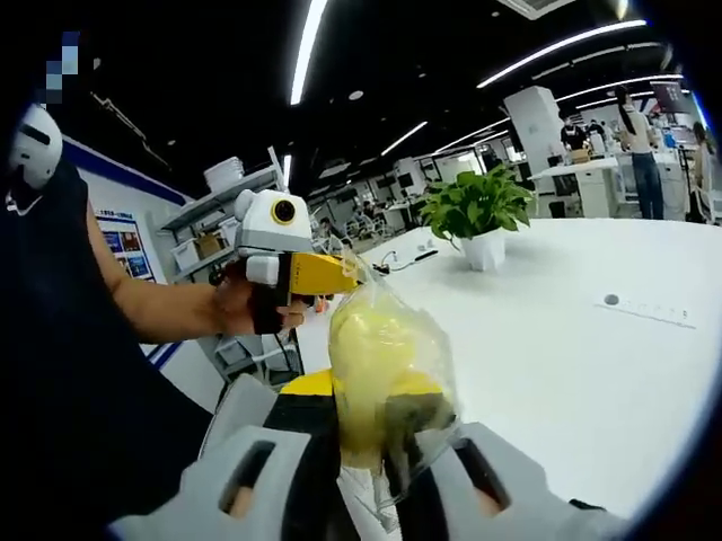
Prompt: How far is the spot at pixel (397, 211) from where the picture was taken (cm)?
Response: 604.9 cm

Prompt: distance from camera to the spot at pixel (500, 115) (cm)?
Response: 423.7 cm

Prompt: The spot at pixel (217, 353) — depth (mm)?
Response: 2156 mm

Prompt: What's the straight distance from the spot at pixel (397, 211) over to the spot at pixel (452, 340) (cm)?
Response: 584.8 cm

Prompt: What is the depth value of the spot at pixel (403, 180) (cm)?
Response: 585.4 cm

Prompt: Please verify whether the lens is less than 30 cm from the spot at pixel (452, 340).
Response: no

